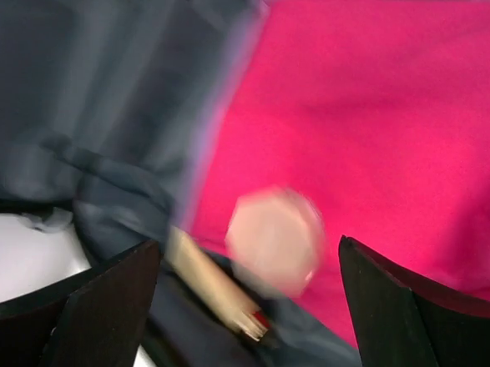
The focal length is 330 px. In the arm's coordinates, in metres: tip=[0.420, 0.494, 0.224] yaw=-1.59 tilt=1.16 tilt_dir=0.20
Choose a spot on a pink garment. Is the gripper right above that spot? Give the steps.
Pink garment: at (380, 108)
Going straight down, the gripper lands at: (327, 259)
Gap right in the picture ≈ 0.053 m
Gap up in the picture ≈ 0.106 m
Picture right, in the arm's axes = (cos(yaw), sin(yaw)) = (cos(-1.59), sin(-1.59)) = (-0.019, -1.000)
Picture up, in the arm's axes = (-sin(yaw), cos(yaw)) = (1.000, -0.019)
Move = gap right · picture right + gap up · picture up = 0.053 · (-0.019, -1.000) + 0.106 · (1.000, -0.019) = (0.105, -0.055) m
Goal = tip + move = (0.420, 0.494) + (0.105, -0.055) = (0.525, 0.439) m
Distance to move = √(0.105² + (-0.055)²) = 0.119 m
Lined up (within 0.02 m)? 0.119 ≥ 0.02, so no
